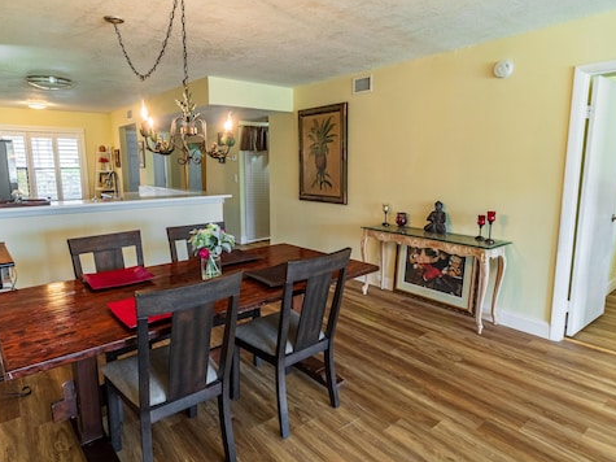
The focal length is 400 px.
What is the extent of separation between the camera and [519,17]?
2814 millimetres

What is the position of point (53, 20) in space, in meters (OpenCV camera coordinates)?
(-1.73, -1.43, 2.68)

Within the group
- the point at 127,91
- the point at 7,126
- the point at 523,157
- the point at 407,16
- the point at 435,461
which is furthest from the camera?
the point at 7,126

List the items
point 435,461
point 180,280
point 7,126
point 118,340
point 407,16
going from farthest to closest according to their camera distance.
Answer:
point 7,126 > point 407,16 > point 180,280 > point 435,461 > point 118,340

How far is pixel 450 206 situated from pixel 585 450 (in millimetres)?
2204

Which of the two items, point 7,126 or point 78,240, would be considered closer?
point 78,240

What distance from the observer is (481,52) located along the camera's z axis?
3.40 m

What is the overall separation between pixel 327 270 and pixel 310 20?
181cm

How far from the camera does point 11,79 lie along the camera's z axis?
4.52 m

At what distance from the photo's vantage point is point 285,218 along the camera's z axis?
18.5ft

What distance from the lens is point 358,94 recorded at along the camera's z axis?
14.4 ft

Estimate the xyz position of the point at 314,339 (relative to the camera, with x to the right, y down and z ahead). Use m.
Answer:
(0.03, 0.60, 2.23)

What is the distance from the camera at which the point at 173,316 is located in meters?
1.52

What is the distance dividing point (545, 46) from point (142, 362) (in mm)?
3433

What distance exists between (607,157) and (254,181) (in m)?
4.97

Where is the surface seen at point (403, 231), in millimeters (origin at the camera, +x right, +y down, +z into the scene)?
(927, 6, 3907)

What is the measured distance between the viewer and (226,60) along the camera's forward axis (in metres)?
3.73

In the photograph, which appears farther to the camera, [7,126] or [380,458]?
[7,126]

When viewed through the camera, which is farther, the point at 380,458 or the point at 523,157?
the point at 523,157

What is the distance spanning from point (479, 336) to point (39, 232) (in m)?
3.99

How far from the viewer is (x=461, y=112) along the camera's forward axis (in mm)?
3598

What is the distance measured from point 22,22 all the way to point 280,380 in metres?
2.95

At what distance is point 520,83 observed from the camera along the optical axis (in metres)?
3.21
